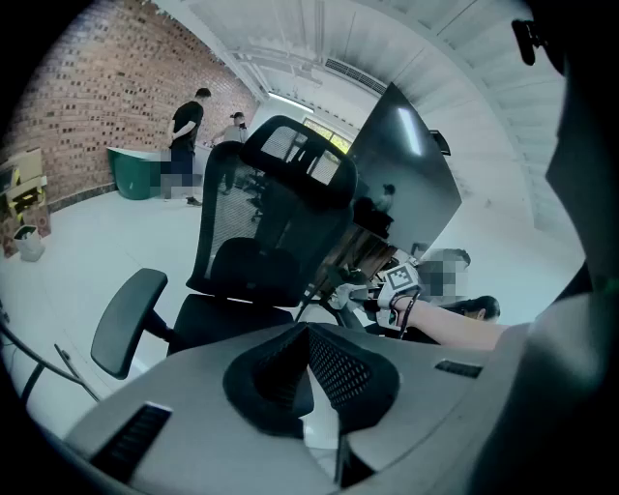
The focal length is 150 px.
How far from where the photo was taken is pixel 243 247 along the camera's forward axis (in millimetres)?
451

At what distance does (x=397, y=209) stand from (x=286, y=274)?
0.801 meters

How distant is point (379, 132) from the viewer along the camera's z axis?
56.8 centimetres

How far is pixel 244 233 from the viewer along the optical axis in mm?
436

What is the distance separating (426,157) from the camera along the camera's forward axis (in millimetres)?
671

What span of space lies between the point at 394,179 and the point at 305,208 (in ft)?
2.033

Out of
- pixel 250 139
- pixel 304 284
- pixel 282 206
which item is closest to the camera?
pixel 250 139

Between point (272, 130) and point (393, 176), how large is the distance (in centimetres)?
70.2

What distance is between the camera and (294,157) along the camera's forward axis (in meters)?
0.369

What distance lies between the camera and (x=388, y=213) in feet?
2.819

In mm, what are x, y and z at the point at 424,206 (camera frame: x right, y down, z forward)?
(831, -274, 889)

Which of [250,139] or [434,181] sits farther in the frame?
[434,181]

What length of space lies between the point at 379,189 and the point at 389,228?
12.48 inches

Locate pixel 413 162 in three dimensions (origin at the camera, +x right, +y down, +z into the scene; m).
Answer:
(0.605, -0.475, 0.684)

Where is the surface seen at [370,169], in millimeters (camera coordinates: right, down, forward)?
(314, -384, 675)

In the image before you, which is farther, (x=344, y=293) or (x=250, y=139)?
(x=344, y=293)

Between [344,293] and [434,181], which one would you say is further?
[434,181]

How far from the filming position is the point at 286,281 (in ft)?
1.838

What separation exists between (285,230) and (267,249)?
0.092 m

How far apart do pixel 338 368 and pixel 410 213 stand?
111.9 centimetres

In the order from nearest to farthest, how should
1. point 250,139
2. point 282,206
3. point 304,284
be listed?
point 250,139, point 282,206, point 304,284

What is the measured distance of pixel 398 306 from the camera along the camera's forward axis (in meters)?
0.347

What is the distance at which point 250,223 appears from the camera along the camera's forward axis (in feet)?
1.415
